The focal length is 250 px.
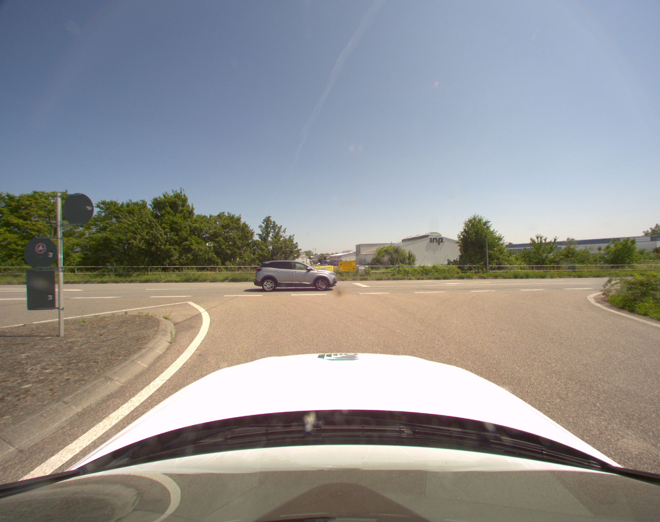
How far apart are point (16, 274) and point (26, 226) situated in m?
4.83

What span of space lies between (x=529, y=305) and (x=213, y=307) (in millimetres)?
10486

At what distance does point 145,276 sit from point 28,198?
59.2ft

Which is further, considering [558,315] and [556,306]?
[556,306]

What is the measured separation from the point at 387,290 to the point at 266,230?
1835 cm

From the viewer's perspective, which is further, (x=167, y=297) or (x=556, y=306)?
(x=167, y=297)

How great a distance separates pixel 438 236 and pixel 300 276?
185 feet

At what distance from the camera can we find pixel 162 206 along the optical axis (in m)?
25.7

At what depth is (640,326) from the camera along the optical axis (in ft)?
17.9

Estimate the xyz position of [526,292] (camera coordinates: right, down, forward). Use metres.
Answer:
(9.19, 1.58, 11.82)

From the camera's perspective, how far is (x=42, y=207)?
80.5 feet

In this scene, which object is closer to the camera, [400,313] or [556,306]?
[400,313]

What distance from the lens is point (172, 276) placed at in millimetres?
22832

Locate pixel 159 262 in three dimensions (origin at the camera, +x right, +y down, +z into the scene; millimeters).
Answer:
(-17204, 284, 24302)

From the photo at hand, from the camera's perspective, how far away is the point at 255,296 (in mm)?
10817

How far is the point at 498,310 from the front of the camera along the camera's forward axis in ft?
24.5

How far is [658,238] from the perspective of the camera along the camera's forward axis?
5576 cm

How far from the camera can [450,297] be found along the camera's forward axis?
10.4 meters

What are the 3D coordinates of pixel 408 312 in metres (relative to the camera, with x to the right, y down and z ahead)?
(2.17, 1.53, 7.26)

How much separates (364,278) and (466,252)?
14.6m

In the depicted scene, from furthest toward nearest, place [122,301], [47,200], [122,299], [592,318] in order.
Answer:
1. [47,200]
2. [122,299]
3. [122,301]
4. [592,318]

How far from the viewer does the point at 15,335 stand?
4570 millimetres

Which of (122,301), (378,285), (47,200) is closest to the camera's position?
(122,301)
